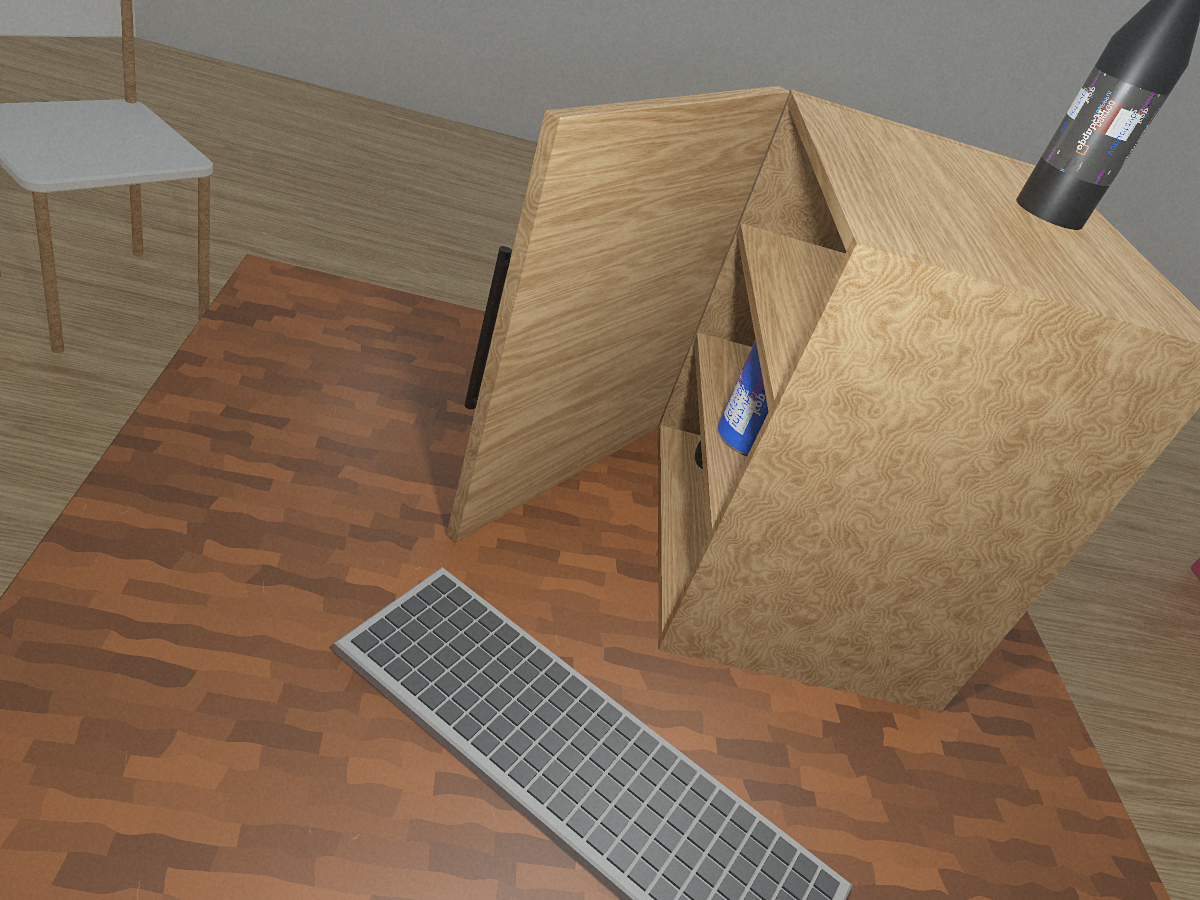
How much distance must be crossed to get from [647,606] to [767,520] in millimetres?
196

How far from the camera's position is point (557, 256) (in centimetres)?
71.2

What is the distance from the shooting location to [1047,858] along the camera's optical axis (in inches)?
30.32

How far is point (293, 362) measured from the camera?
1019mm

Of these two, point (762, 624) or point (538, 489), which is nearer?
point (762, 624)

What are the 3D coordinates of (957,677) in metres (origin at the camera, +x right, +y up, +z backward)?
(0.337, -0.215, -0.836)

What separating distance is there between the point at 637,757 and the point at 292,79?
412.1cm

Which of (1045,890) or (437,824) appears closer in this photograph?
(437,824)

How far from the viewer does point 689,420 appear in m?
1.097

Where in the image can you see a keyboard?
(574, 756)

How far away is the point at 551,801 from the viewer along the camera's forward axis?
2.186 ft

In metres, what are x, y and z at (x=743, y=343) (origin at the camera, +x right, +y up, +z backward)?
(0.166, 0.123, -1.027)

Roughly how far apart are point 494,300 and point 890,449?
34.5cm

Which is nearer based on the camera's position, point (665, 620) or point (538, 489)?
point (665, 620)

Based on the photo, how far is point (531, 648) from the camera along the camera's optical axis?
0.772m

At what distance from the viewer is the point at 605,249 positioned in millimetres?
764

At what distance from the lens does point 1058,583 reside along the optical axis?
2625 millimetres

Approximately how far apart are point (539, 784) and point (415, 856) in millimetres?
103
